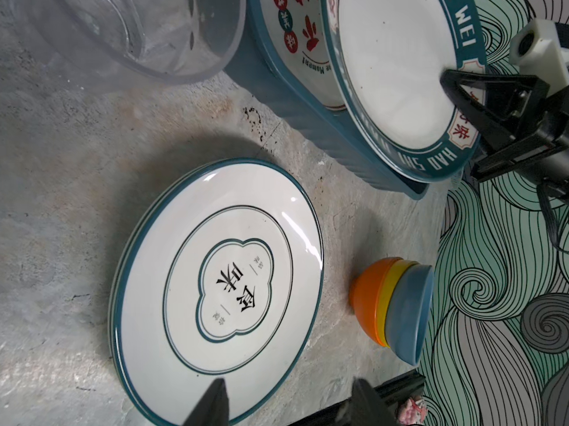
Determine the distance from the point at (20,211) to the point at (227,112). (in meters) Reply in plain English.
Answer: They're about 0.148 m apart.
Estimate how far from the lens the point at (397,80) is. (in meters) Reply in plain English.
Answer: Roughly 0.248 m from the viewpoint.
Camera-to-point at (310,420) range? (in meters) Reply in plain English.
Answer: Roughly 0.368 m.
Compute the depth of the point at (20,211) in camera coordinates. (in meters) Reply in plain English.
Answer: The camera is 0.154 m from the point at (20,211).
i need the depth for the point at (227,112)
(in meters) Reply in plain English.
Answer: It's about 0.244 m away.
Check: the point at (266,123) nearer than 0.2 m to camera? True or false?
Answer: false
